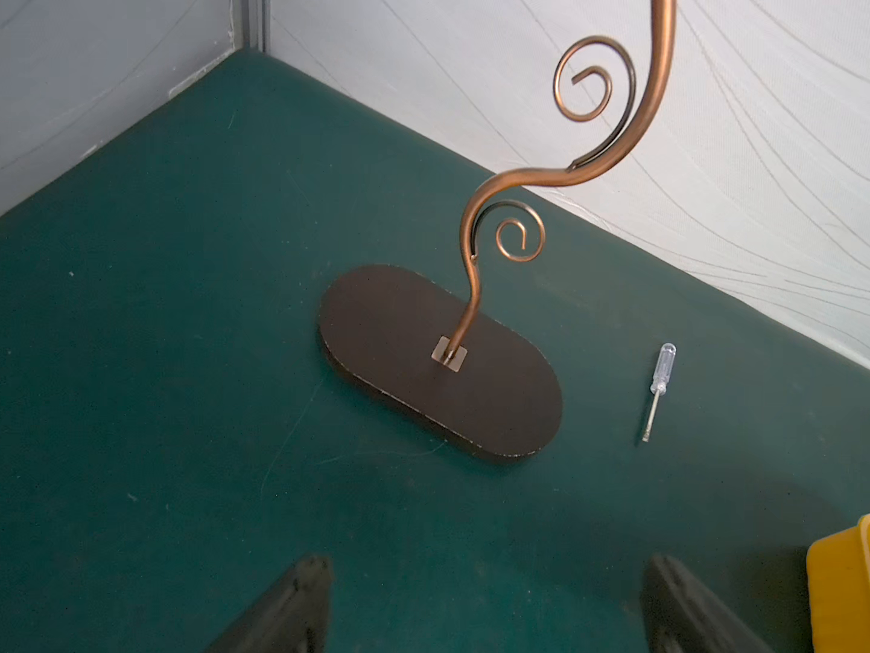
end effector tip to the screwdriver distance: 41.1cm
